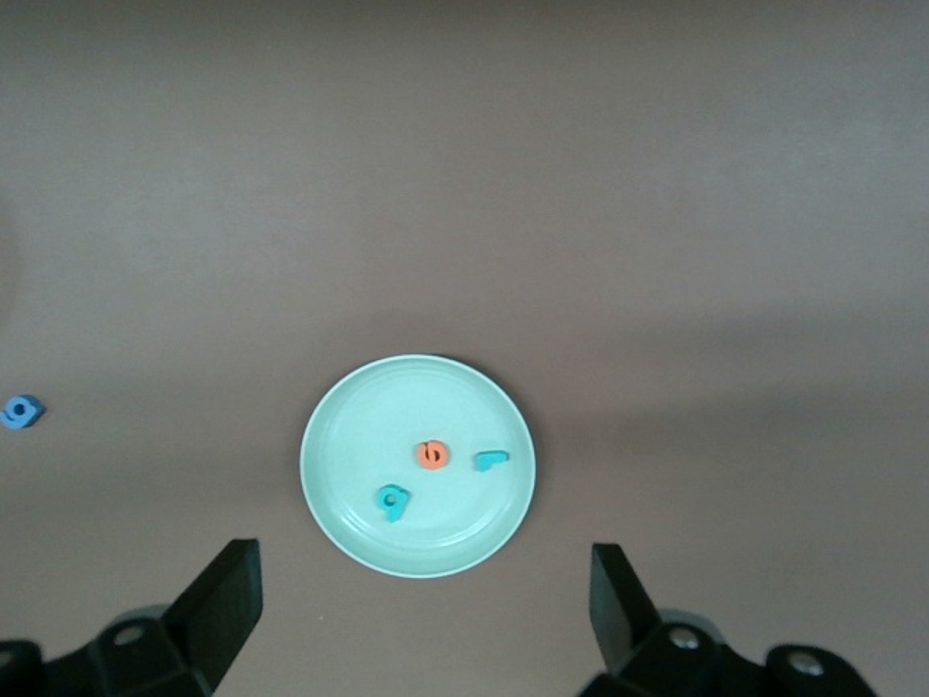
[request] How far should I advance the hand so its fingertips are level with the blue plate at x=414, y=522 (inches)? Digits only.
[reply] 12.8
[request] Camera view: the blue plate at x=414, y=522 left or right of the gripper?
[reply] left
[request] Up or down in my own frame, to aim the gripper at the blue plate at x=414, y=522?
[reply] down
